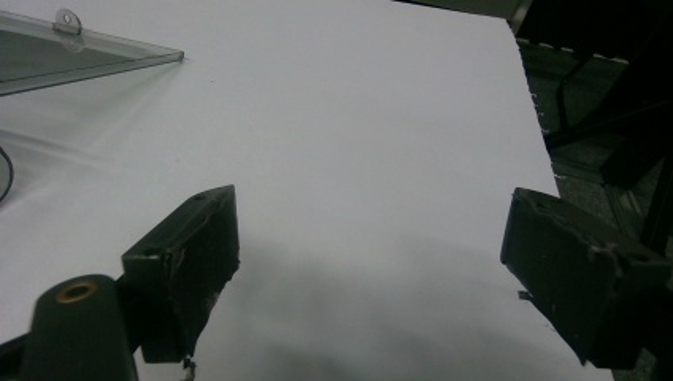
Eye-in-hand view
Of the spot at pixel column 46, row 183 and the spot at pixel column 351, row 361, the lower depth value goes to the spot at pixel column 351, row 361.
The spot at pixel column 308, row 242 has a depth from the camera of 146 mm.
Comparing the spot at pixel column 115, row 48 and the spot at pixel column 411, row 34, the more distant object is the spot at pixel column 411, row 34.
